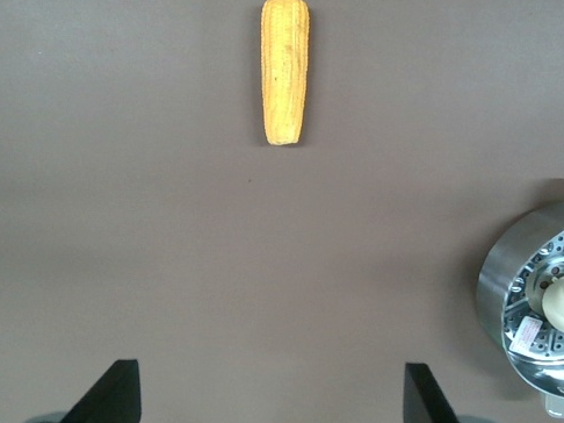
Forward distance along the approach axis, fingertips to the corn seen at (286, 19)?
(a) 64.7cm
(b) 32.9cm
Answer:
b
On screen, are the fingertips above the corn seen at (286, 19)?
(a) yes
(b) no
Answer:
b
